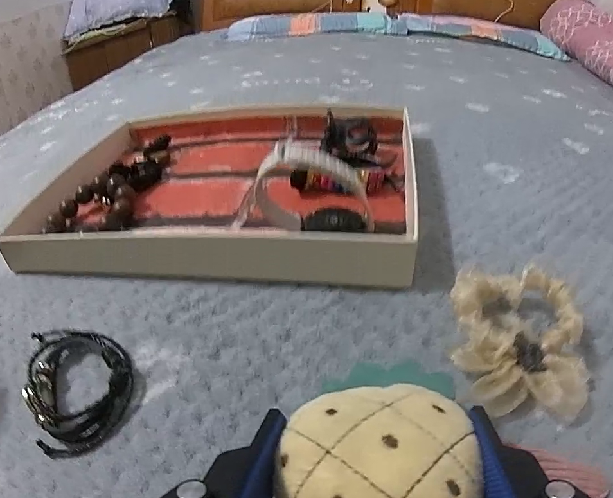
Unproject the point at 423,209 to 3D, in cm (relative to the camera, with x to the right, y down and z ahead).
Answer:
(8.4, -3.0, 28.1)

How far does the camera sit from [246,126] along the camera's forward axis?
0.42 meters

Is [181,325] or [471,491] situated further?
[181,325]

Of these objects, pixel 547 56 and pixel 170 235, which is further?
pixel 547 56

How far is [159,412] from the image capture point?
16.8 centimetres

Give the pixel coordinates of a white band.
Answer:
[298, 151]

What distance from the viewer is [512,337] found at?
15.2 cm

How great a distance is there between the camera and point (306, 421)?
9.8 cm

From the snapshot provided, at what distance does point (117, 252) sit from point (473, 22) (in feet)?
5.17

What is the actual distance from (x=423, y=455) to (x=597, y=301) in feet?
0.61

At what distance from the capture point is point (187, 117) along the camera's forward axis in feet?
1.40

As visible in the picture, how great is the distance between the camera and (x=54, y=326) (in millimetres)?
221

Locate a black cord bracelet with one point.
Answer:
[80,384]

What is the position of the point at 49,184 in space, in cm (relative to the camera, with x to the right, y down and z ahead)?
(-25.1, -7.1, 32.3)

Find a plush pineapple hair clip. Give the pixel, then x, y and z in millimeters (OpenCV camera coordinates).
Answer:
(379, 477), at (16, 52, 79)

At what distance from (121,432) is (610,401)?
0.24 meters

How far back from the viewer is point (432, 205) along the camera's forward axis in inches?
11.24

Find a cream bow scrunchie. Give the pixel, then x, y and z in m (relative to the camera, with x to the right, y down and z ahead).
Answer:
[520,339], at (0.096, 0.039, 0.156)

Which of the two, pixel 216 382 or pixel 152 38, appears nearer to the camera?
pixel 216 382

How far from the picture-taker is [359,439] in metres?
0.09

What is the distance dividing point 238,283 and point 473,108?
43.3 centimetres
